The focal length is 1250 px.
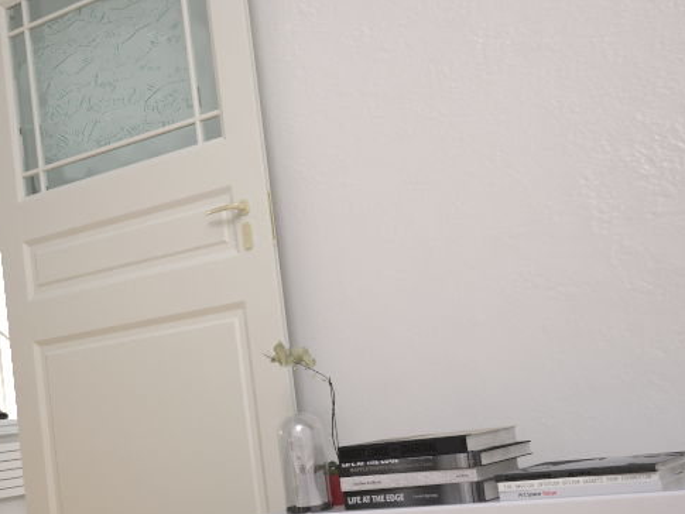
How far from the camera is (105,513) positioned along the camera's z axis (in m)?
3.65

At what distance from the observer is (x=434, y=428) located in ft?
10.6

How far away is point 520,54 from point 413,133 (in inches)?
13.5

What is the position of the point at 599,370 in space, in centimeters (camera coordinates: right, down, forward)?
(61, 27, 304)

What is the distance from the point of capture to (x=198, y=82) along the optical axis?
11.5ft

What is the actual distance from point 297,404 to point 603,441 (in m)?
0.86

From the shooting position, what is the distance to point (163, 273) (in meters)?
3.53

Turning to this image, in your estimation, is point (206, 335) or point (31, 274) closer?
point (206, 335)

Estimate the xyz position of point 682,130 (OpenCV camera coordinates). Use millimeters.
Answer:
(782, -290, 2967)

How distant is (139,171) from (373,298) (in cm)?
80

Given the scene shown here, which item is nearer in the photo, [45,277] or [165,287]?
[165,287]

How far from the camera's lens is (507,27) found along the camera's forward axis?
10.5 ft

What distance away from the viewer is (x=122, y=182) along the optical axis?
3.63m

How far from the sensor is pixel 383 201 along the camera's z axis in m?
3.35

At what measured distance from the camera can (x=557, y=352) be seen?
3.09 metres

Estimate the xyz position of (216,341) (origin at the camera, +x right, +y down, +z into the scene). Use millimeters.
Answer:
(-346, 231, 3414)

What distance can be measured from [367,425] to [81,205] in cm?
112

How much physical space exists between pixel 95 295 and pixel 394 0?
1.22 m

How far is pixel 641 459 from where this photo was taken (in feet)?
8.57

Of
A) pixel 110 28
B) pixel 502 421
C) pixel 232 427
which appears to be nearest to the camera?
pixel 502 421

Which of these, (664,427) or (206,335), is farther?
(206,335)

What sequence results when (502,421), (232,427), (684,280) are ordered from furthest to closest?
1. (232,427)
2. (502,421)
3. (684,280)

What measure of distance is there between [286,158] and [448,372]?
0.76m
